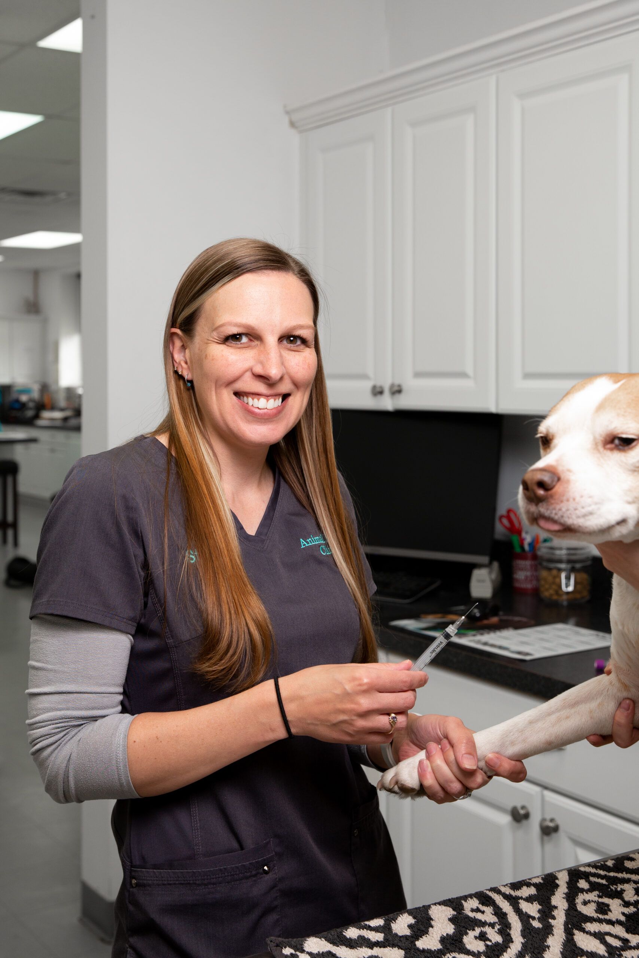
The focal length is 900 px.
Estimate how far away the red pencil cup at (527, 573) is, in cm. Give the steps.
Edges: (525, 551), (525, 593)
Real span ~ 12.2 cm
Span in the image = 593 - 551 = 42 px
Depth = focal length * real span / span in the image = 900 * 12.2 / 42 = 261.4 cm
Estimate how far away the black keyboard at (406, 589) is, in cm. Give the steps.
Edges: (373, 580), (440, 582)
Real span ~ 19.7 cm
Span in the image = sqrt((440 - 373)**2 + (582 - 580)**2) = 67 px
Depth = focal length * real span / span in the image = 900 * 19.7 / 67 = 264.6 cm
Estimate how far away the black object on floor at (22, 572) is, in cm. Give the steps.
Edges: (6, 570), (36, 570)
Real span ~ 22.9 cm
Span in the image = 36 - 6 = 30 px
Depth = focal length * real span / span in the image = 900 * 22.9 / 30 = 687.0 cm
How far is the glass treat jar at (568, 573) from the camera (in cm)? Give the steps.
Edges: (564, 542), (564, 605)
Real span ~ 17.5 cm
Span in the image = 605 - 542 = 63 px
Depth = focal length * real span / span in the image = 900 * 17.5 / 63 = 250.0 cm
